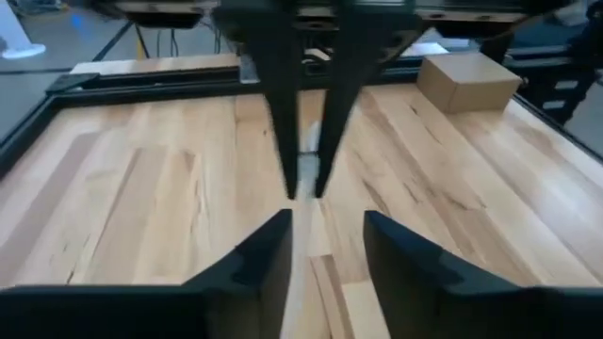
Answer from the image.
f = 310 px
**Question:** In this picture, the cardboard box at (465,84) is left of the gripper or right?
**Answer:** right

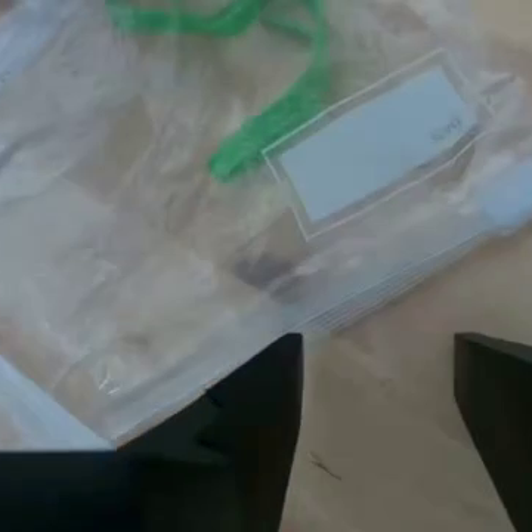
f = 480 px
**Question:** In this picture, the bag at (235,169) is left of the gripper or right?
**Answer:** left

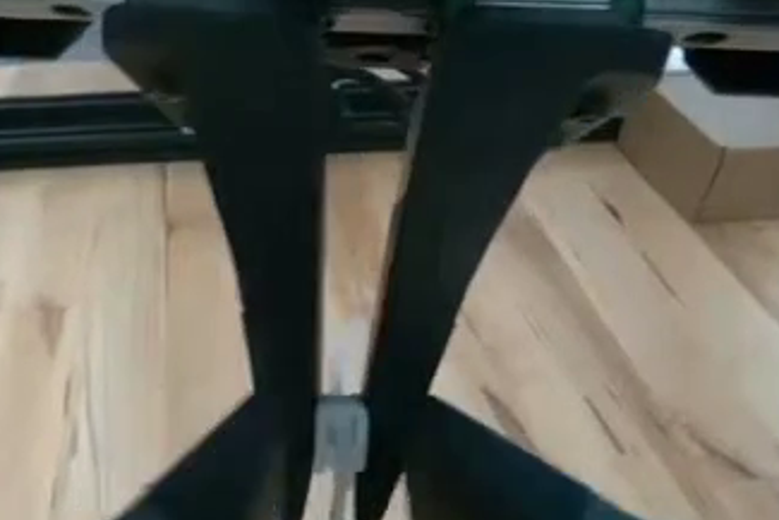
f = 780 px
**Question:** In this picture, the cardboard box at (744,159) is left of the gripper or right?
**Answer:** right

